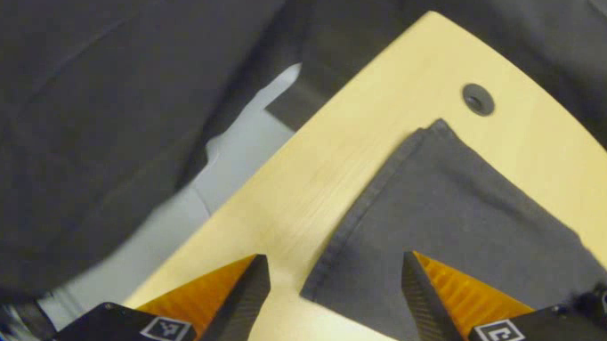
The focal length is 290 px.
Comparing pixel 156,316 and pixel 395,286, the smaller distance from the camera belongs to pixel 156,316.
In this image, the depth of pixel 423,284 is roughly 10.6 centimetres.
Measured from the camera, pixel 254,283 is 12.9 centimetres away.
